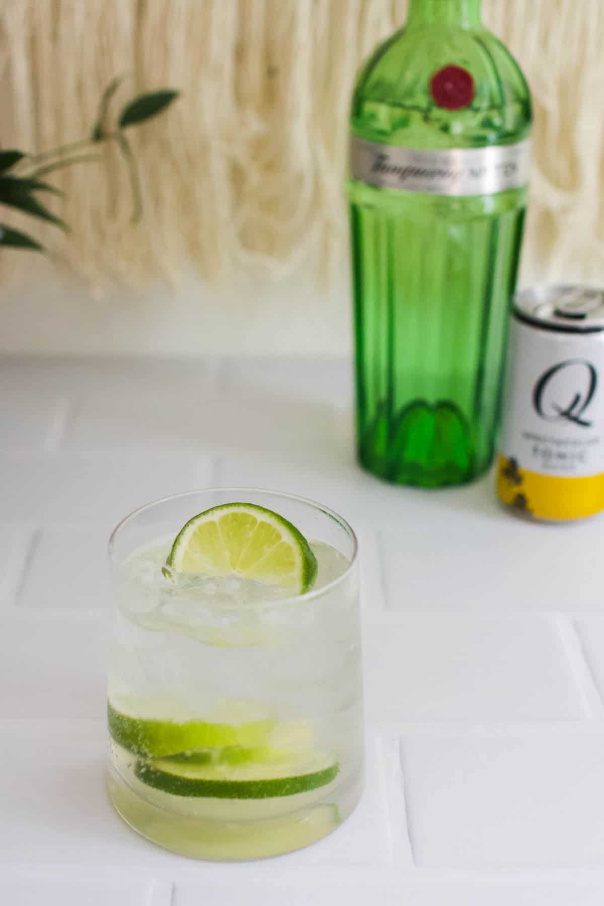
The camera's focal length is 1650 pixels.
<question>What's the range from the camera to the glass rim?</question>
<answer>~0.578 metres.</answer>
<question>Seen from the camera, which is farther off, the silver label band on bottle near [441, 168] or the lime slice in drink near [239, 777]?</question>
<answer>The silver label band on bottle.</answer>
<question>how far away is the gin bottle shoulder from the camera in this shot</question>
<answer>~0.722 metres.</answer>
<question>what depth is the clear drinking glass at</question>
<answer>~0.522 metres.</answer>
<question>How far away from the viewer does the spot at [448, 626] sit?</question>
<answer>~0.665 metres.</answer>
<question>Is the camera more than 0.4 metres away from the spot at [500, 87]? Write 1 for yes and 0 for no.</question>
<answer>1</answer>
